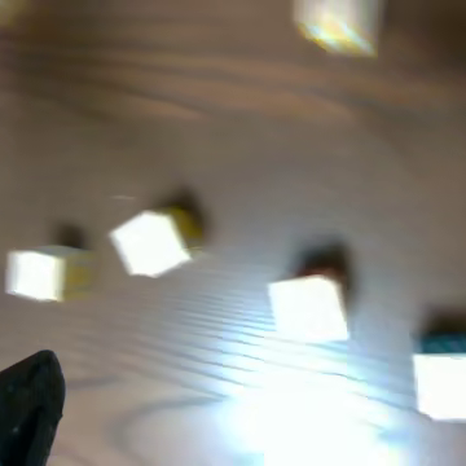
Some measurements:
Query: Could you work out how far sideways the hand must move to line up with the block at (49, 272)? [cm] Round it. Use a full sentence.
Result: The left/right displacement of the block at (49, 272) relative to the tool tip is 14 centimetres left.
Query: Along the gripper's pointing direction, how far is the fingertip plane from the block at (49, 272)? [cm] Round it. Use a full sentence.
Result: Along the gripper's pointing direction, the block at (49, 272) lies ahead of the fingertips by 17 centimetres.
